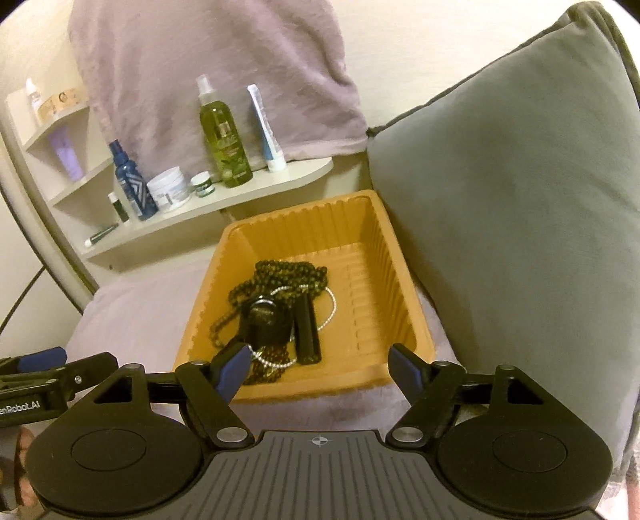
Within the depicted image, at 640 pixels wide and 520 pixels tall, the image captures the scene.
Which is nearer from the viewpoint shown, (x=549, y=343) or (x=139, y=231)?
(x=549, y=343)

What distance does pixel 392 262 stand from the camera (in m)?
0.259

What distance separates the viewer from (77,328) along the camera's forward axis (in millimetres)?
418

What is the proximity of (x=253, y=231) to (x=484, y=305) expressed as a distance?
0.296 meters

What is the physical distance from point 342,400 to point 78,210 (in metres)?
0.580

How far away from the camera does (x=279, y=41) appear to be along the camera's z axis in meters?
0.309

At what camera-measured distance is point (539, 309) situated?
0.170 meters

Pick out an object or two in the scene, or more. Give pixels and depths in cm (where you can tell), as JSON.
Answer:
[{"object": "pink towel", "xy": [280, 50], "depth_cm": 31.8}, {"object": "thin silver chain", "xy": [335, 303]}, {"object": "dark bead necklace", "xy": [288, 272]}, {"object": "grey cushion", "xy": [520, 200], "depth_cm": 16.7}, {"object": "black bar", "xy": [308, 332], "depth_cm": 27.5}]

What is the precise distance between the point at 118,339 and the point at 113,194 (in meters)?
0.254

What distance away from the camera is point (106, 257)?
50.5 cm

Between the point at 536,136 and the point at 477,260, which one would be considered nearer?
the point at 536,136

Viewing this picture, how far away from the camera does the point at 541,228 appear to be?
15.9cm

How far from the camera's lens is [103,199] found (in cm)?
46.4

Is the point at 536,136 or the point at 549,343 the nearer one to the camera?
the point at 536,136

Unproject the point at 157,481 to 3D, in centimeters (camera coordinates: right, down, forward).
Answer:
(-2.8, 3.6, 3.7)

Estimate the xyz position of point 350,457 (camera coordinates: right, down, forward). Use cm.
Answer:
(0.6, 3.5, 4.9)

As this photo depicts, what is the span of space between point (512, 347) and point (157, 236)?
595mm

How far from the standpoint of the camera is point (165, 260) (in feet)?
1.721
